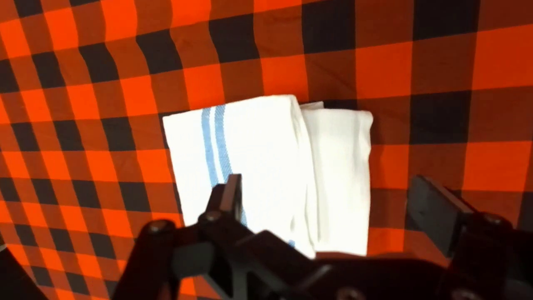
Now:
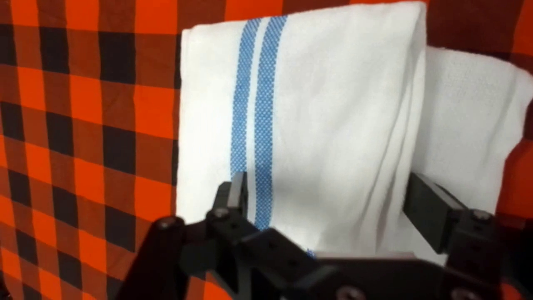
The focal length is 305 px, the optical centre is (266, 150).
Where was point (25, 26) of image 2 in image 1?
[41, 122]
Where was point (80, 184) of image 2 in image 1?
[111, 226]
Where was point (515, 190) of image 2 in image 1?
[383, 173]
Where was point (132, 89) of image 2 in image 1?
[135, 154]
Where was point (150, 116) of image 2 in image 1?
[152, 169]
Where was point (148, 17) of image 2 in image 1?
[134, 105]
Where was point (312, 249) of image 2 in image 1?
hidden
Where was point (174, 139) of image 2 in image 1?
[173, 182]
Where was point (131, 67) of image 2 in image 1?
[130, 139]
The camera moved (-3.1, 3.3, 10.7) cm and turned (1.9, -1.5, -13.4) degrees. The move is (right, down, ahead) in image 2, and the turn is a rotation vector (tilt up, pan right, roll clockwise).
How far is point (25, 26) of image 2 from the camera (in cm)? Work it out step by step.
Match in image 1: (41, 122)
Lens distortion: small
Without the rotation = (41, 122) rotated by (-1.9, 1.5, 13.4) degrees = (65, 83)
Parallax in y = 83 − 26 = 57 px
Pixels from centre = 83 − 150 = -67 px
Depth = (focal length × move down − pixels from centre × move ahead) / parallax = (305 × 3.3 − (-67) × 10.7) / 57 = (1006.5 − (-716.9)) / 57 = 1723.4 / 57 = 30.2 cm
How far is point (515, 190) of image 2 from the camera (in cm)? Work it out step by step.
Match in image 1: (383, 173)
Lens distortion: small
Without the rotation = (383, 173) rotated by (-1.9, 1.5, 13.4) degrees = (383, 211)
Parallax in x = 383 − 515 = -132 px
Pixels from centre = 383 − 266 = 117 px
Depth = (focal length × move right − pixels from centre × move ahead) / parallax = (305 × (-3.1) − 117 × 10.7) / (-132) = (-945.5 − 1251.9) / (-132) = -2197.4 / (-132) = 16.6 cm
